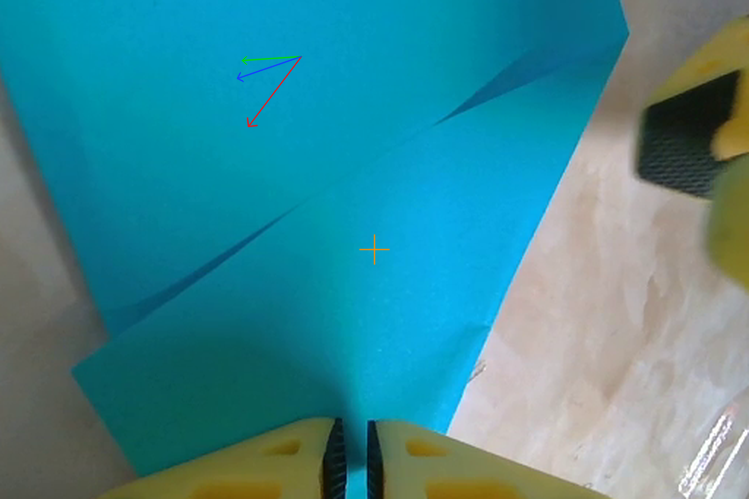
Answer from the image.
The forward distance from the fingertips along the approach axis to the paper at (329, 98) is one centimetre.
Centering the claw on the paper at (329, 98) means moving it zero centimetres to the left and five centimetres up.
